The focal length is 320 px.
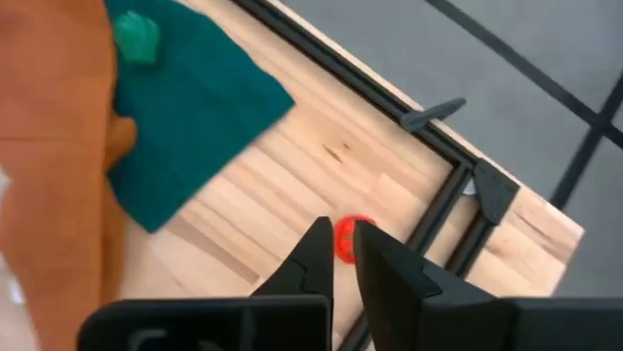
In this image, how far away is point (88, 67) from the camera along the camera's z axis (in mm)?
355

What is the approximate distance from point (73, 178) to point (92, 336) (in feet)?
0.996

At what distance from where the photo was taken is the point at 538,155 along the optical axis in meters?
1.383

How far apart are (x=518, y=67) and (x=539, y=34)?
0.220 m

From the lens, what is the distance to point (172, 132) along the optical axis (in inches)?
14.52

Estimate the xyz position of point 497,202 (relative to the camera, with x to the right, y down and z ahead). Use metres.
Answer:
(0.225, 0.032, 0.386)

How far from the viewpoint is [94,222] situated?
0.289 m

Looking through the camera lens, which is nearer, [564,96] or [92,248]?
[92,248]

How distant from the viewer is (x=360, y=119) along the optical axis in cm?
40.5

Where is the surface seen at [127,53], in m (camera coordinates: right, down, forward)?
(-0.205, -0.136, 0.352)

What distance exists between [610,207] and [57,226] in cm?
189.9

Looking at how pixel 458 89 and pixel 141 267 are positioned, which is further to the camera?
pixel 458 89

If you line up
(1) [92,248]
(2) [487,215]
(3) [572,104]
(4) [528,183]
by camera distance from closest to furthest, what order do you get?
1. (1) [92,248]
2. (2) [487,215]
3. (4) [528,183]
4. (3) [572,104]

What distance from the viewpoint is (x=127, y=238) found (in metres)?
0.345

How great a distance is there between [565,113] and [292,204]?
5.330ft

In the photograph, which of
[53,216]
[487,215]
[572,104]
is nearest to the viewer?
[53,216]

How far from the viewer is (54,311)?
11.50 inches

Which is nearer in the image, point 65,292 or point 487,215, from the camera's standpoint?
point 65,292

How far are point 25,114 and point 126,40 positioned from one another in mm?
126

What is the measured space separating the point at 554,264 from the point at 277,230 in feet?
1.152

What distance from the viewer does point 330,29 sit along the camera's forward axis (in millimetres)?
1360

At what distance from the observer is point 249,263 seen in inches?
14.09

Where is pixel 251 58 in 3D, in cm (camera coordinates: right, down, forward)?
(-7.4, -14.3, 39.1)
